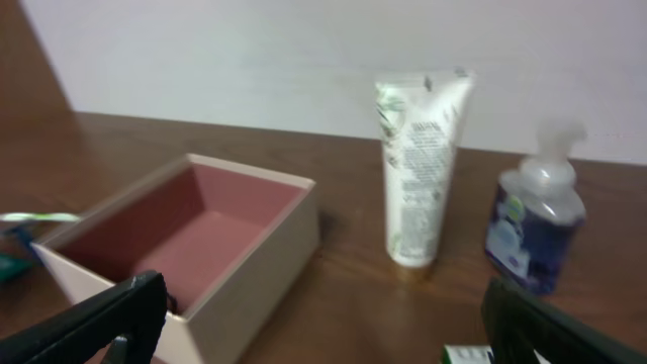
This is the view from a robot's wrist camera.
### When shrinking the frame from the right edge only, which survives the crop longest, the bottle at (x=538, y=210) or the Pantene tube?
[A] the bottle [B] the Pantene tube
[B] the Pantene tube

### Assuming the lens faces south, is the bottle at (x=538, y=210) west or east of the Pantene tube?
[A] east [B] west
[B] west

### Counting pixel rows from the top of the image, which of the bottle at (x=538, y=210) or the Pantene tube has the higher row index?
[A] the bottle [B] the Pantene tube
[A] the bottle

